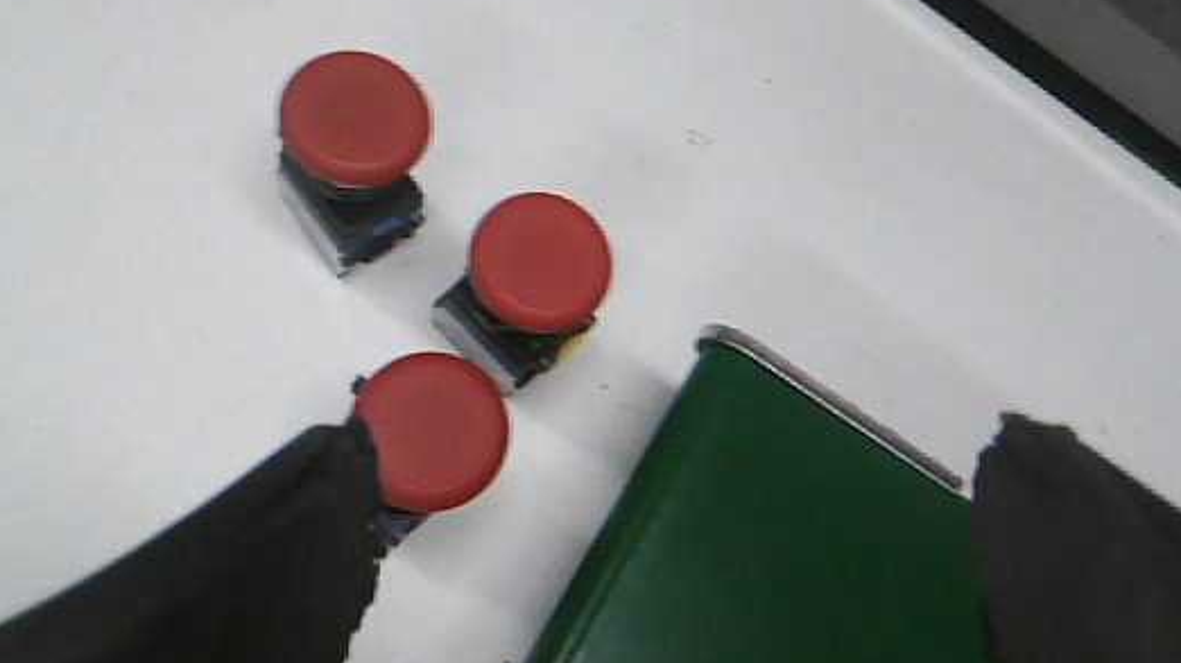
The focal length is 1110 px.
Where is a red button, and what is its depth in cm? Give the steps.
Pixel: (433, 408)
Opposite edges: (412, 356), (462, 504)
Apparent span = sqrt((462 - 412)**2 + (504 - 356)**2) = 156 px
Real span ~ 3.8 cm
Distance = focal length * real span / apparent span = 1110 * 3.8 / 156 = 27.0 cm
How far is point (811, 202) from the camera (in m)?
0.406
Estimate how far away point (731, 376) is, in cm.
29.9
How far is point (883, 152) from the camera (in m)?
0.422
